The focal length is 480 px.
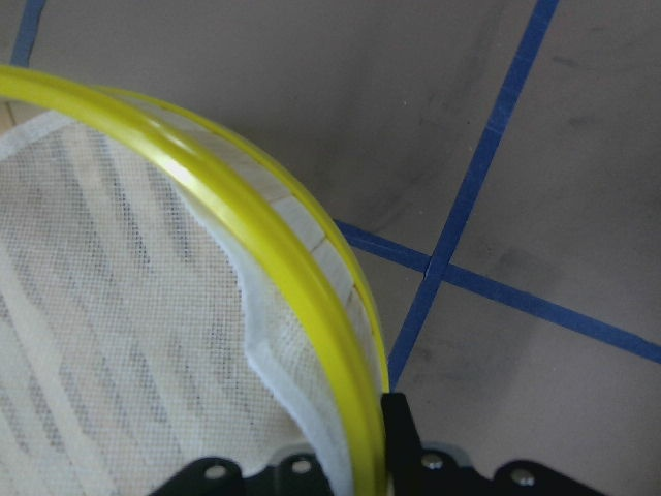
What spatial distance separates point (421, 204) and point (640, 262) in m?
0.12

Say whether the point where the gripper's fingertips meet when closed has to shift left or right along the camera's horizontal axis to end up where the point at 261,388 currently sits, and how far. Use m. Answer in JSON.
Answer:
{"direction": "left", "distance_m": 0.037}

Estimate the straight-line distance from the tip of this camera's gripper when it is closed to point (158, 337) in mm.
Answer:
79

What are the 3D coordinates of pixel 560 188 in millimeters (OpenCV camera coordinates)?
(116, -29, 247)

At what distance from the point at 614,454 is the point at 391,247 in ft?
0.57

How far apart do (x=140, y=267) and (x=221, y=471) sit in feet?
0.27

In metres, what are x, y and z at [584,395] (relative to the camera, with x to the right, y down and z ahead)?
(0.137, 0.083, 0.263)

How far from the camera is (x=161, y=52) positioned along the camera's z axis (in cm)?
24.5

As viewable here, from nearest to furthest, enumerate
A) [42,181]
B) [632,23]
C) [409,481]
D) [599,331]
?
[409,481]
[42,181]
[632,23]
[599,331]

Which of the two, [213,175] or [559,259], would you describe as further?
[559,259]

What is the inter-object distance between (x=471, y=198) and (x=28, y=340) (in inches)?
8.09

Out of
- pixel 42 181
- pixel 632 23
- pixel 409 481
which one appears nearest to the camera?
pixel 409 481

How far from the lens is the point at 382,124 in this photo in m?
0.25

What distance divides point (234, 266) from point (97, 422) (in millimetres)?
78

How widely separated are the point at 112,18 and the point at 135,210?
0.14 m

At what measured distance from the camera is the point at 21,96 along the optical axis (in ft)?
0.39

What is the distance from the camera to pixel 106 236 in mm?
163

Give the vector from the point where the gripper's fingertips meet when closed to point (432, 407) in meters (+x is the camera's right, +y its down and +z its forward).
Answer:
(0.043, 0.031, 0.108)

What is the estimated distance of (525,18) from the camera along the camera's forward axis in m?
0.23

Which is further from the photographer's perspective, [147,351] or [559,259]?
[559,259]

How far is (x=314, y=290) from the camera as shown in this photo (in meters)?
0.11

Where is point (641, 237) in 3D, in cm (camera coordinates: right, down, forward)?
(16.0, -0.4, 24.9)

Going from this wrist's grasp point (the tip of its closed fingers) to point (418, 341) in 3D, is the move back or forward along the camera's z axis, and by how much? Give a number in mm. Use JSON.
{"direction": "forward", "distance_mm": 102}

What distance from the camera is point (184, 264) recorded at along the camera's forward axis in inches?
6.48

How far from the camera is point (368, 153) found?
9.76 inches

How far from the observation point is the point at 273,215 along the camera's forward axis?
113 millimetres
